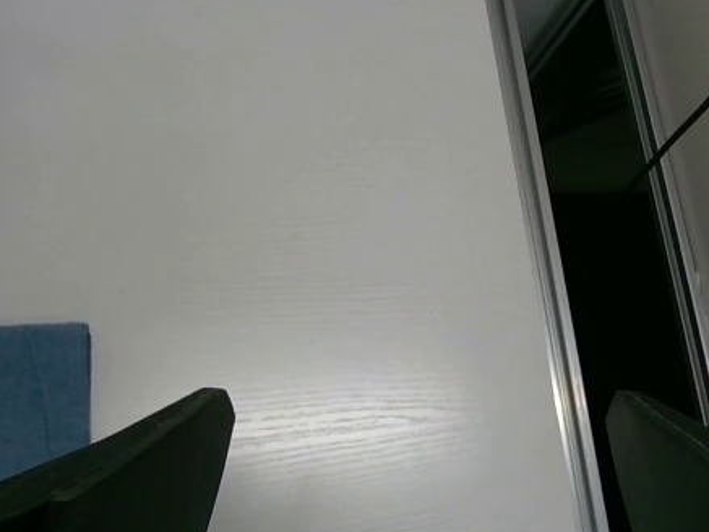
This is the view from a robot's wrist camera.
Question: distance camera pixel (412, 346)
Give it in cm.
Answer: 43.7cm.

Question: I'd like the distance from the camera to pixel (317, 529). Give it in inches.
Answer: 15.3in.

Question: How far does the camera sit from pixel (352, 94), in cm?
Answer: 48.5cm.

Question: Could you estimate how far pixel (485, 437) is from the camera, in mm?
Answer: 428mm.

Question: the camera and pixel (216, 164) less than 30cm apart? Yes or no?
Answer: No.

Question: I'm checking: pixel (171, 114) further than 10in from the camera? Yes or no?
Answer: Yes.

